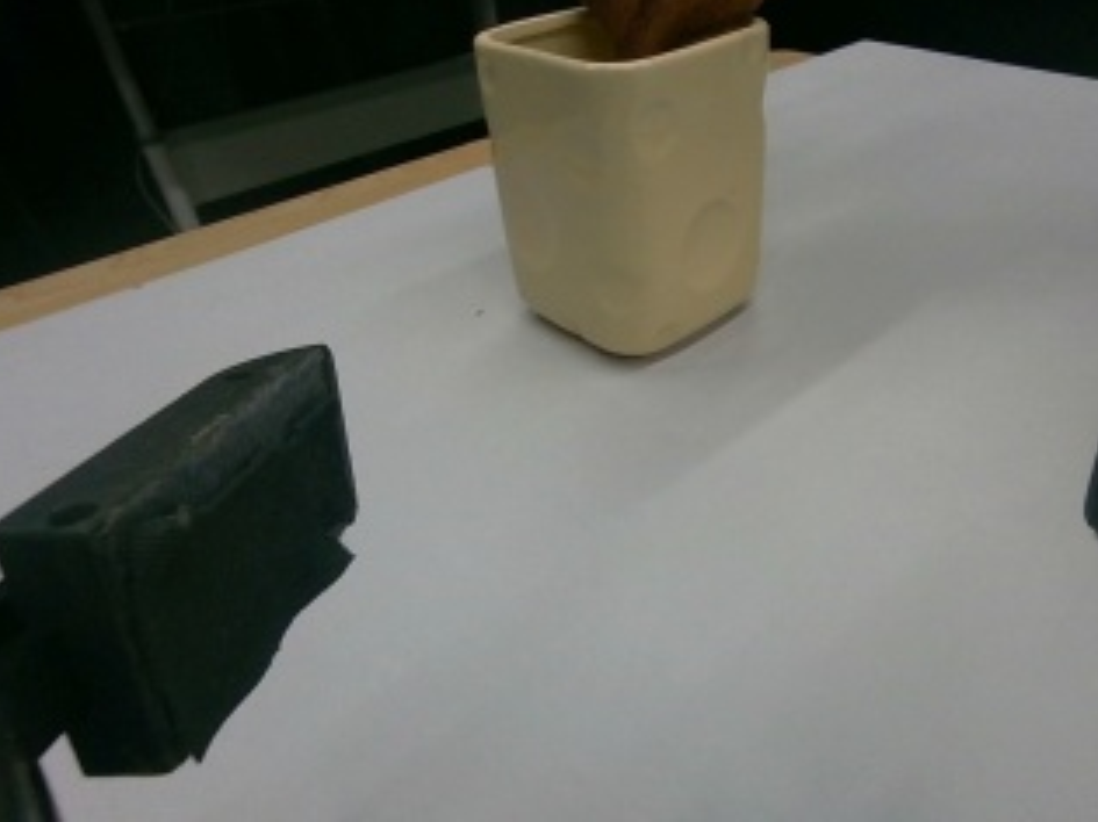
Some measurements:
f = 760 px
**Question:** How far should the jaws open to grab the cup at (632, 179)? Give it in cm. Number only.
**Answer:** 9.8

